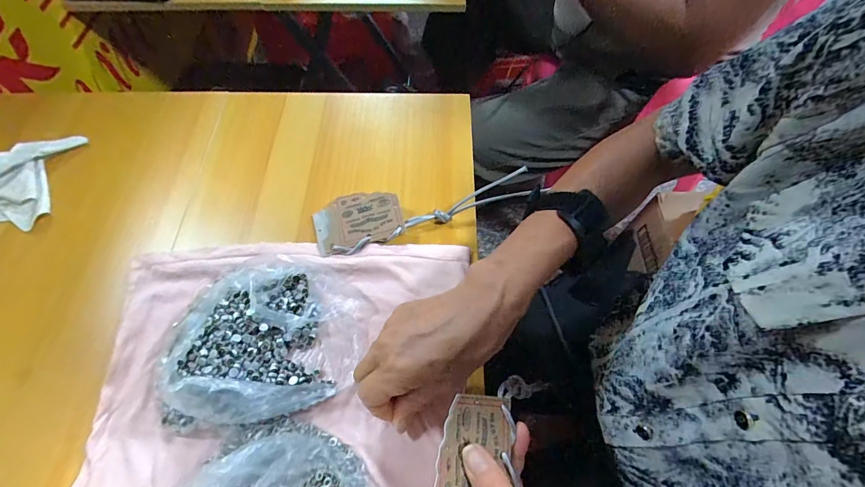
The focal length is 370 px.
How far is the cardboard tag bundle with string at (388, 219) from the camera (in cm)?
37.2
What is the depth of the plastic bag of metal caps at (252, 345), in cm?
31.0
